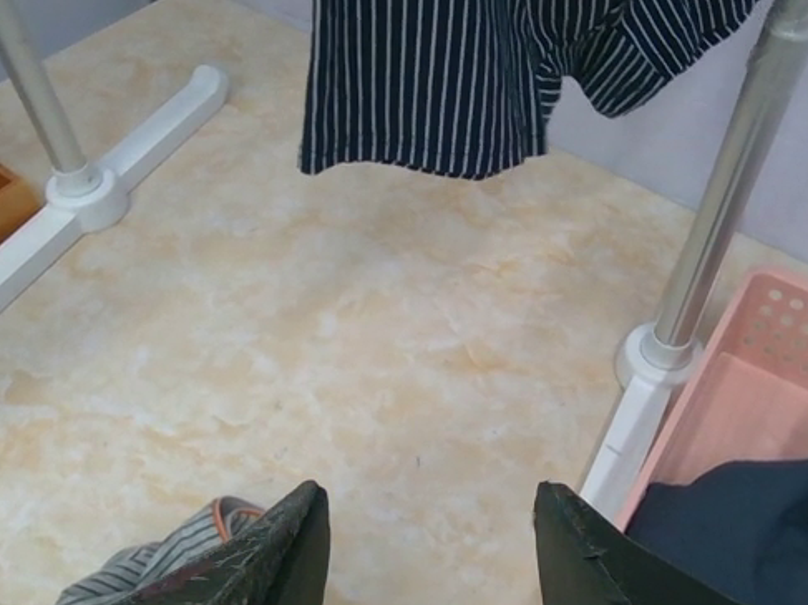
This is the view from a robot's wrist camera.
Suppose two copies of the pink basket near (x=773, y=395) slid sideways at the same speed in opposite directions. Which way, right or left, is the one that exits the photo first going?
Right.
If this photo were rotated 360 degrees, which side would the pink basket near (x=773, y=395) be on, right or left?
Right.
